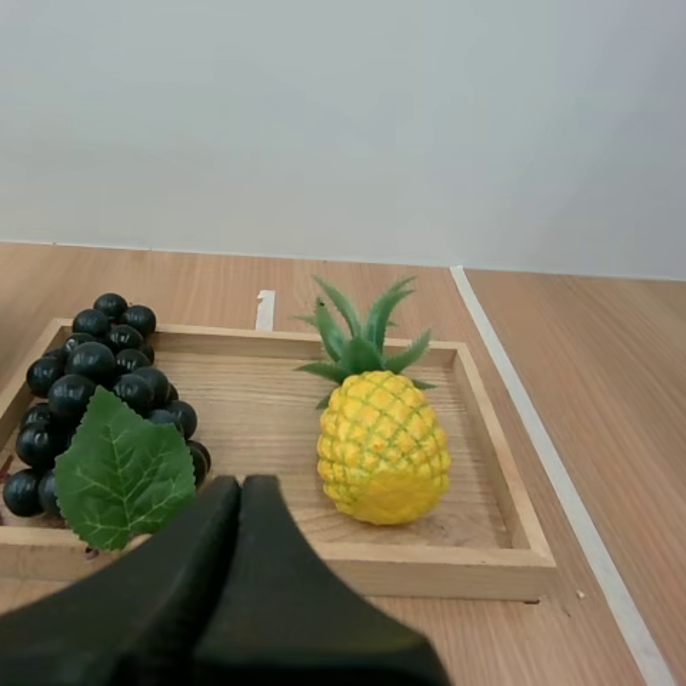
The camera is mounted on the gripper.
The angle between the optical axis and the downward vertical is 55°.
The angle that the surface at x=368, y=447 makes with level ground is 39°.
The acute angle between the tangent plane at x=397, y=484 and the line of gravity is 10°.
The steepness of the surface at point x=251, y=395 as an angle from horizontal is 0°.
